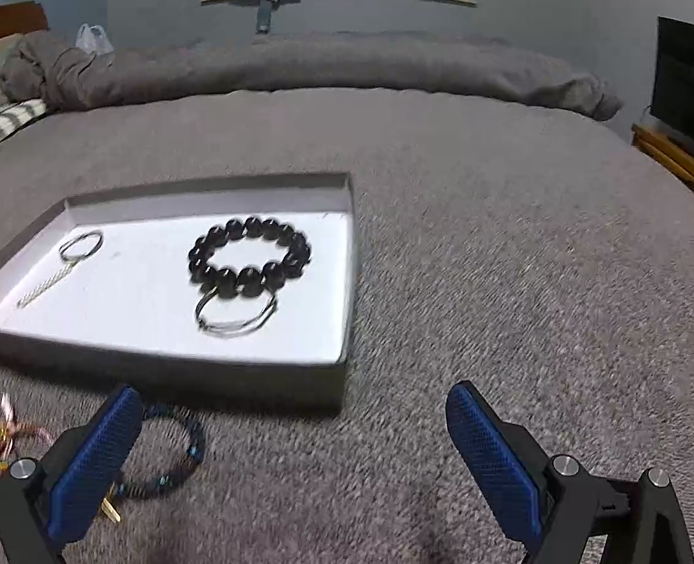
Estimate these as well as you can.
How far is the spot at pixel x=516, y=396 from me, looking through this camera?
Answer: 168 mm
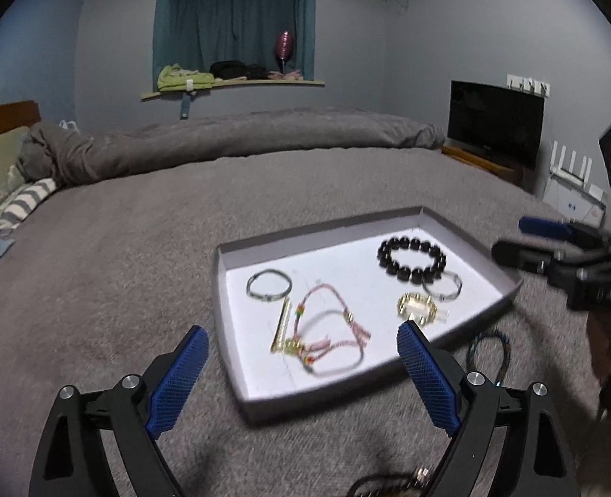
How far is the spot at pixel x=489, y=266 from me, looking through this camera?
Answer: 250 mm
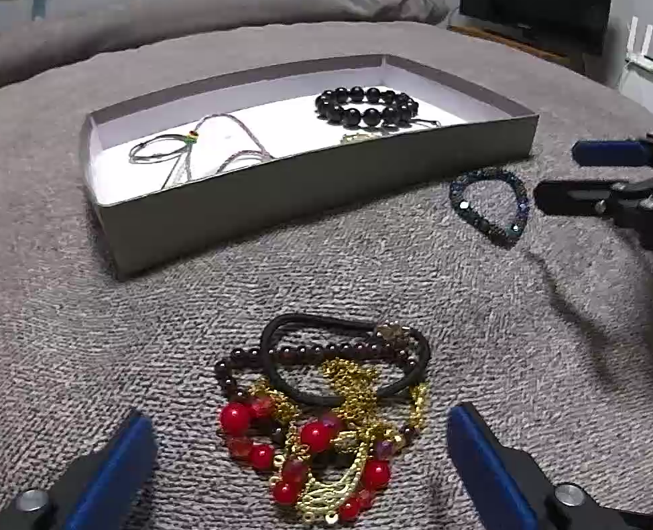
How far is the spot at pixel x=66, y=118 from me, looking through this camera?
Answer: 364 mm
